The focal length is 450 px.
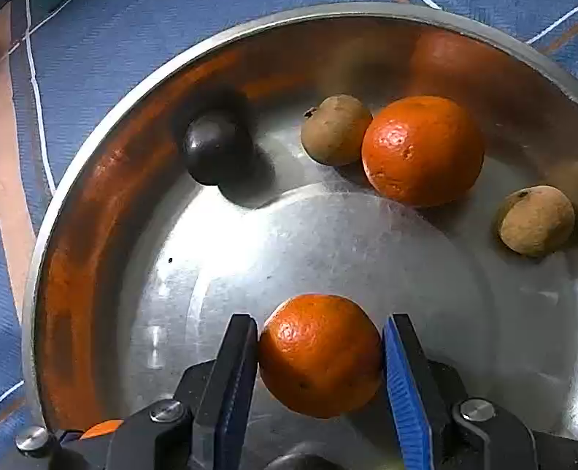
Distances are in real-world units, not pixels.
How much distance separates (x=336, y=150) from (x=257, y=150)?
39mm

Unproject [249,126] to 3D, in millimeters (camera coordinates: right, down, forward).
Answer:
(-16, -43, 175)

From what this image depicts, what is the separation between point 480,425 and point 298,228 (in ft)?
0.343

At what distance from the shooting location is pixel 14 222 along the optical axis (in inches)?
8.15

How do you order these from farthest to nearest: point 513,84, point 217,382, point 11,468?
point 513,84, point 217,382, point 11,468

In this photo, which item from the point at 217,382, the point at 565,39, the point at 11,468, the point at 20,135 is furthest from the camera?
the point at 20,135

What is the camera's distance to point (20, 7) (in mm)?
278

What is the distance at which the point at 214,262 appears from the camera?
0.562 ft

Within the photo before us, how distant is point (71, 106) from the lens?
216 millimetres

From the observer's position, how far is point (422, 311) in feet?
0.477

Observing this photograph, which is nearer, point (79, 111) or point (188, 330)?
point (188, 330)

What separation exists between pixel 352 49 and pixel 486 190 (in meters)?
0.071

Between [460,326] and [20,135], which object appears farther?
[20,135]

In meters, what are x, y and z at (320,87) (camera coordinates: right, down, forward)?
(0.012, -0.057, 0.166)

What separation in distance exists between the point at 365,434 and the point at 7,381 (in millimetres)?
175

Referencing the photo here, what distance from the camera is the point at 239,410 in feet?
0.311

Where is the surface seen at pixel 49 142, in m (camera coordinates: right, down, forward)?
(-0.129, -0.048, 0.214)

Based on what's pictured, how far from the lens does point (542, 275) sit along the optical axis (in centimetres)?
13.4

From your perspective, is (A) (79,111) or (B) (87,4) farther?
(B) (87,4)

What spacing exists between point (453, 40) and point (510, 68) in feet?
0.072

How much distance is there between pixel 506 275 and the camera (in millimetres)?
139

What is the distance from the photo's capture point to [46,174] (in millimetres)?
208

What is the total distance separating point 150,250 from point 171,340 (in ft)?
0.124
